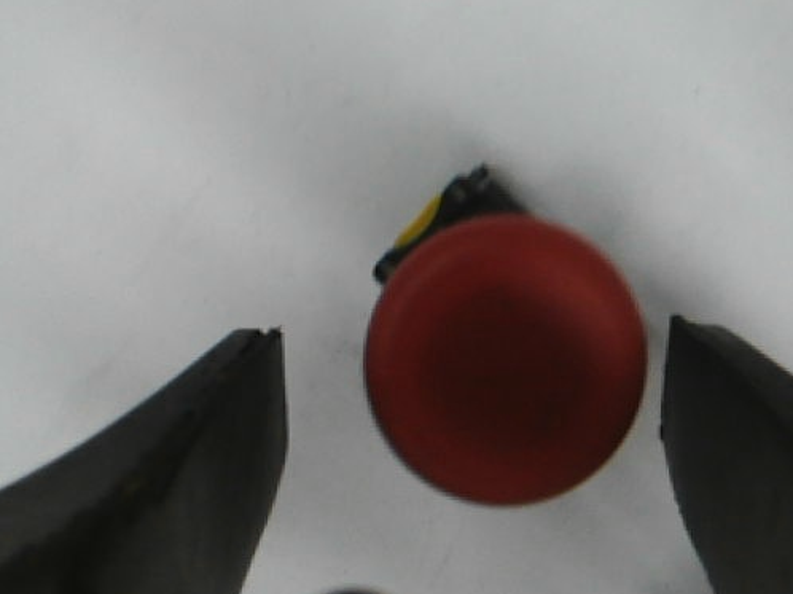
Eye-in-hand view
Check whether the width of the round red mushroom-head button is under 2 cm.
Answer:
no
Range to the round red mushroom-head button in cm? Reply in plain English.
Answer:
The range from the camera to the round red mushroom-head button is 10.3 cm.
